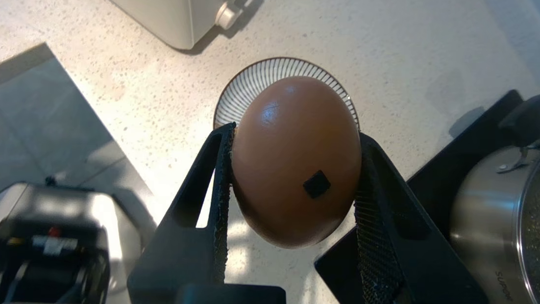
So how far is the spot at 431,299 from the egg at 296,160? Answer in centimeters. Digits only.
4.9

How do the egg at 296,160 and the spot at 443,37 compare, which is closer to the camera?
egg at 296,160

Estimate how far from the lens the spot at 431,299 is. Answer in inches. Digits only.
2.7

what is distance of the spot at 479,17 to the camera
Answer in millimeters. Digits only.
521

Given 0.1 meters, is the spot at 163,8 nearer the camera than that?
No

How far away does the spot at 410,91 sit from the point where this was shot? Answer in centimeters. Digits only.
45.9

